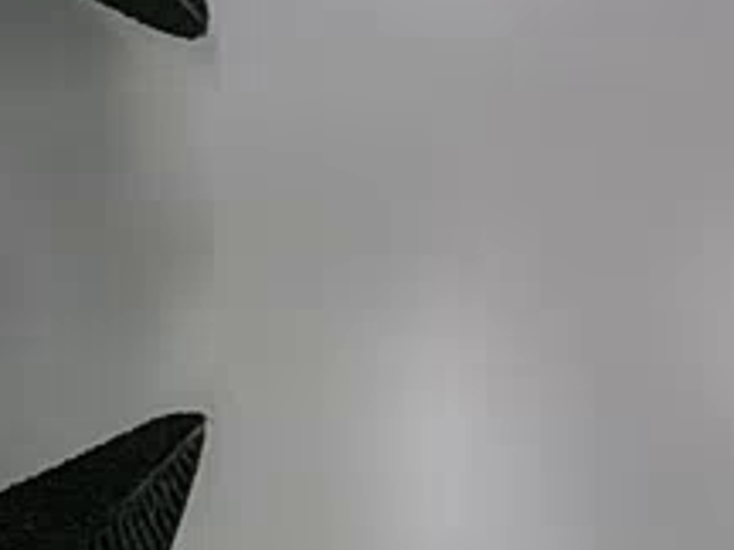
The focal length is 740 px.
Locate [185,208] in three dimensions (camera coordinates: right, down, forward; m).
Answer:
(-0.048, -0.018, 0.208)

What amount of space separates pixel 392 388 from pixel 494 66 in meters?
0.118

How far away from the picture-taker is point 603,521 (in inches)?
14.22

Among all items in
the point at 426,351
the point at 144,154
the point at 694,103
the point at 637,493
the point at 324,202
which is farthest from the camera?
the point at 637,493

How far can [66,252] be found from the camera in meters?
0.196

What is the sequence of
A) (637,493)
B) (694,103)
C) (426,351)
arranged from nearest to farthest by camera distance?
(426,351), (694,103), (637,493)

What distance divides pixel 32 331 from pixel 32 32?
71 mm

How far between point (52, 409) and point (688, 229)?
0.274m

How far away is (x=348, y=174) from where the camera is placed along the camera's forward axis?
23.1 centimetres

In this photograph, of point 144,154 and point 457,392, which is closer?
point 144,154

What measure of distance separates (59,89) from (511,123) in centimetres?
14.5

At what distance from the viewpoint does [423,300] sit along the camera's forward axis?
26.1 centimetres

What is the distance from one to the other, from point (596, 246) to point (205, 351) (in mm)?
167

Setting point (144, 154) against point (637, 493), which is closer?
point (144, 154)

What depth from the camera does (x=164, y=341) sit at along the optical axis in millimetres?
216

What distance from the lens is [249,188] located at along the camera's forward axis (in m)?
0.216

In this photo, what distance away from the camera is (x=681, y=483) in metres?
0.396

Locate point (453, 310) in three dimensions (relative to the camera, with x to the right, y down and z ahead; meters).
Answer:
(0.032, 0.013, 0.270)

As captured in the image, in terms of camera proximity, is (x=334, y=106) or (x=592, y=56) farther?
(x=592, y=56)

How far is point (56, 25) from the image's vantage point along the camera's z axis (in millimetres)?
180

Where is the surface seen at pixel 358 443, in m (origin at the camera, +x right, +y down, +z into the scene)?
(-0.002, 0.058, 0.262)

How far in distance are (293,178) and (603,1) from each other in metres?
0.143

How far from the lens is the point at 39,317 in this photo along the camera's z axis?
0.197 meters
